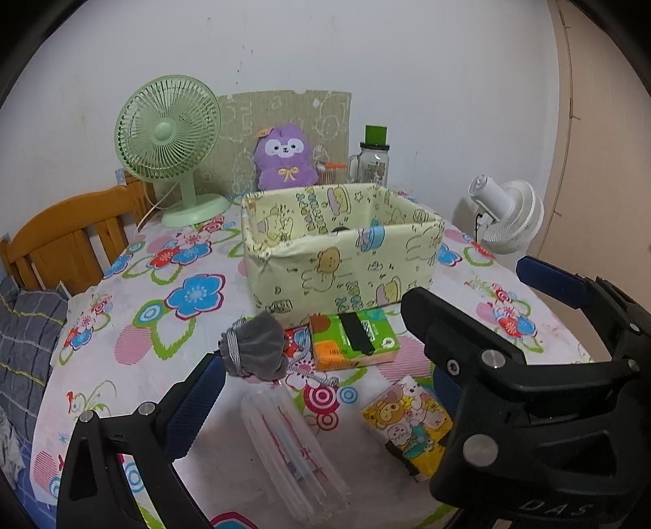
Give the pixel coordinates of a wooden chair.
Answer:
(68,240)

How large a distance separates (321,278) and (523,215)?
29.77 inches

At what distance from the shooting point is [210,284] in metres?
0.306

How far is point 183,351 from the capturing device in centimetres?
21.7

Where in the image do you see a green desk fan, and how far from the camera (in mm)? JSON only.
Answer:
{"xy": [171, 147], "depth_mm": 336}

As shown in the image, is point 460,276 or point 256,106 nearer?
point 460,276

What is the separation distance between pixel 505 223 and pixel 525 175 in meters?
0.478

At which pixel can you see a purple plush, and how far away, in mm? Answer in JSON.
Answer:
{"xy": [287, 158], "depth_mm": 512}

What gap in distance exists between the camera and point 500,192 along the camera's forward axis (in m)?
0.625

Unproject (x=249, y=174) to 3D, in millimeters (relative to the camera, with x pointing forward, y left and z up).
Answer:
(611, 214, 300)

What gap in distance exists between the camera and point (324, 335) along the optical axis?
0.212 metres

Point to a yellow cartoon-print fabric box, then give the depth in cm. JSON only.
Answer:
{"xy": [341, 259], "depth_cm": 20.9}

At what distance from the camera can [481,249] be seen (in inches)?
16.13

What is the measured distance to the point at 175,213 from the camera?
0.478 metres

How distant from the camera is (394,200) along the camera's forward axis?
305 mm

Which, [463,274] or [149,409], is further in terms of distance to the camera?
[463,274]

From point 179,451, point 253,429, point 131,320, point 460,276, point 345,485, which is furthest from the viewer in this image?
point 460,276

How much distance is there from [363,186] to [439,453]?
0.335 m

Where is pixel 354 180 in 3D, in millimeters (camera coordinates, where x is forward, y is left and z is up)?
(600, -67, 268)

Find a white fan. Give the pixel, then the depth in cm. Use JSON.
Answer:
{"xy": [509, 215], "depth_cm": 64.3}

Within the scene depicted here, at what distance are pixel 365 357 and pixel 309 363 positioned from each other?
0.170 ft

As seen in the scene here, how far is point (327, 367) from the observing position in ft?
0.660

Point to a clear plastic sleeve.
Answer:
[292,447]
